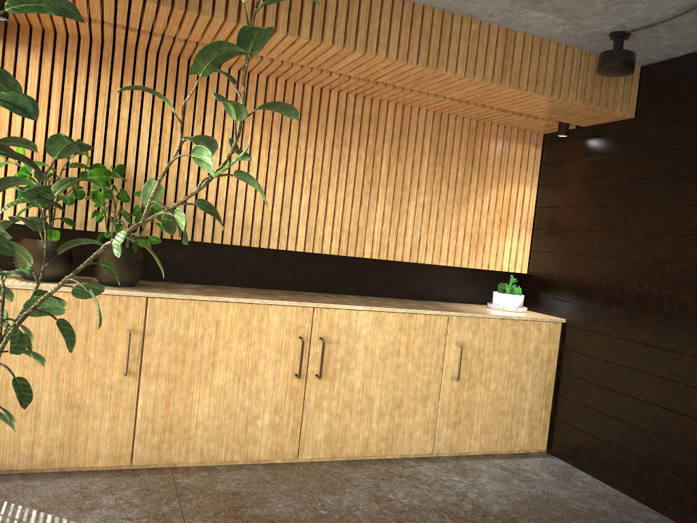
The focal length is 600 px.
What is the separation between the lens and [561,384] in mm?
5590

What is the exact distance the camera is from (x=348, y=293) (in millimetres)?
5660

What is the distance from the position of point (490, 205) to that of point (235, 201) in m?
2.50

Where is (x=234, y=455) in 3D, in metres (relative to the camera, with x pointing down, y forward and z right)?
(1.46, 4.54, -0.86)

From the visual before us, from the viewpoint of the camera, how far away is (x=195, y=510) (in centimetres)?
378

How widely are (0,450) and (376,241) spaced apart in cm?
330

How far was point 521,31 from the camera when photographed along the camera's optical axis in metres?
4.57

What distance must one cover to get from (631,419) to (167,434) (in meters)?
3.60

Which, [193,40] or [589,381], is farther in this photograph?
[589,381]

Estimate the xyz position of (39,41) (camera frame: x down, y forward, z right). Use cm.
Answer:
(-160, 439, -225)

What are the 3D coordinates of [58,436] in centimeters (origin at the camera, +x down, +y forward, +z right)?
(118, 407, -196)

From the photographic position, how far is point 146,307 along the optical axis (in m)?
4.26

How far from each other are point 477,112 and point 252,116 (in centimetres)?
202

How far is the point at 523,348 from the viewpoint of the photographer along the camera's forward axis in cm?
546

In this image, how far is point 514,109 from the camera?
522 centimetres

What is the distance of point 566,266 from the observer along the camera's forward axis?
5.66 meters

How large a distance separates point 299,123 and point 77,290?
10.5 ft

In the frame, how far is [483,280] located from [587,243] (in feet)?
3.73

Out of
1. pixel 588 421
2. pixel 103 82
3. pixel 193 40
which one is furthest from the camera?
pixel 588 421

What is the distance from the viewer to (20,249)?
2634 mm

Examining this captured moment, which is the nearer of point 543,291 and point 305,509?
point 305,509

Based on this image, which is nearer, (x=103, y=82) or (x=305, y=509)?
(x=305, y=509)

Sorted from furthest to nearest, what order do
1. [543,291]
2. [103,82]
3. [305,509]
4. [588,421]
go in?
1. [543,291]
2. [588,421]
3. [103,82]
4. [305,509]
